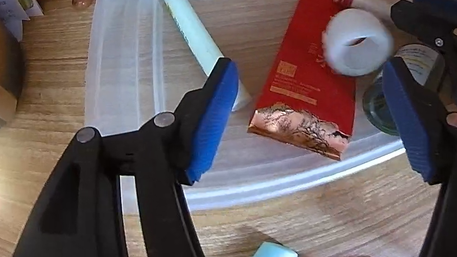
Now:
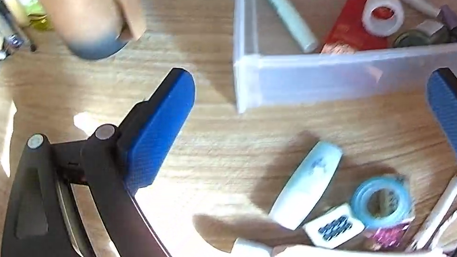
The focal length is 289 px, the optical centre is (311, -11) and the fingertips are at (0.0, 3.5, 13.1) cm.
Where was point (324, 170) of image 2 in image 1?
out of view
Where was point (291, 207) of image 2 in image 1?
out of view
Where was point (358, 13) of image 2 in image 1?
[311, 39]
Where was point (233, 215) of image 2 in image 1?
out of view
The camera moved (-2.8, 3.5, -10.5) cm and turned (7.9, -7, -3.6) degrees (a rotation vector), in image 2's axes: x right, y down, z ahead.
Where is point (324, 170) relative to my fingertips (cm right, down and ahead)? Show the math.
In image 1: out of view, so can't triangulate
Depth ≈ 17.6 cm
Right of the camera ≈ 0.9 cm
Down from the camera ≈ 12.8 cm
Offset = (right, down, depth) - fingertips = (0.9, 12.8, 17.6) - (0.0, 3.5, 13.1) = (0.9, 9.3, 4.5) cm
Between the fingers? no
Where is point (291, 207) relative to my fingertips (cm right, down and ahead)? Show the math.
In image 1: out of view, so can't triangulate
Depth ≈ 15.2 cm
Right of the camera ≈ -1.3 cm
Down from the camera ≈ 14.5 cm
Offset = (right, down, depth) - fingertips = (-1.3, 14.5, 15.2) - (0.0, 3.5, 13.1) = (-1.3, 11.0, 2.1) cm
Between the fingers? no
